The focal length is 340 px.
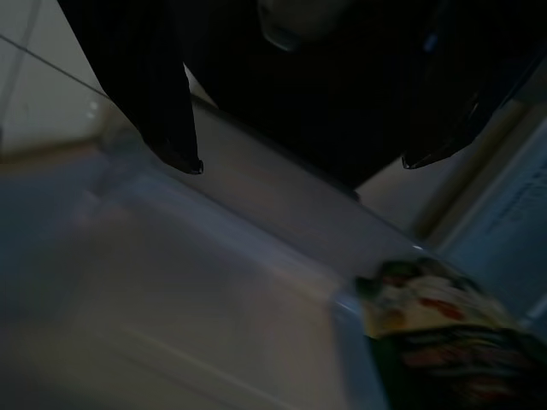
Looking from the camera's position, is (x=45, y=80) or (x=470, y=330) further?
(x=45, y=80)

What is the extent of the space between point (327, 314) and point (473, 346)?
0.429ft

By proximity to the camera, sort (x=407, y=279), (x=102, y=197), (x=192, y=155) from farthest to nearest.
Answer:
(x=407, y=279)
(x=102, y=197)
(x=192, y=155)

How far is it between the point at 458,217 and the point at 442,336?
1.445 feet

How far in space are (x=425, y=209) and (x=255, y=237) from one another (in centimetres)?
48.3

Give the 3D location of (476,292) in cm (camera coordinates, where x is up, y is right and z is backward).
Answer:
(-8.2, 20.7, -34.4)

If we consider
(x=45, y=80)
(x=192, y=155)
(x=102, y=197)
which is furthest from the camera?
(x=45, y=80)

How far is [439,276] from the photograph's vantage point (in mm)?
350

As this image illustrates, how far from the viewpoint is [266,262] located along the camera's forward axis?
1.191ft

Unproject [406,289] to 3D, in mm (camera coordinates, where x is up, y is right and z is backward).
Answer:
(-77, 133, -340)

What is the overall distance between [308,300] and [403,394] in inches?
4.98

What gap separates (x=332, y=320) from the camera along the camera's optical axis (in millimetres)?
345

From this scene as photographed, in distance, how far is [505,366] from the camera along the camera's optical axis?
26.6 centimetres

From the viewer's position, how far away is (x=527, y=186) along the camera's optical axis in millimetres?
576

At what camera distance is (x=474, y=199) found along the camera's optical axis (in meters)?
0.64

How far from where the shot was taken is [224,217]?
362 mm

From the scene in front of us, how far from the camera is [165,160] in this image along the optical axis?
0.339 feet

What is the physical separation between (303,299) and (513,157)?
0.51m

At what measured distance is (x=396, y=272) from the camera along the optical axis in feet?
1.19

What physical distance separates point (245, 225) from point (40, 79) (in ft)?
1.80

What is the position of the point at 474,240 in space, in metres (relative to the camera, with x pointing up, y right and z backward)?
(-0.052, 0.369, -0.621)

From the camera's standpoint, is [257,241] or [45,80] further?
[45,80]

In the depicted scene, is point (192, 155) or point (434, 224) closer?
point (192, 155)
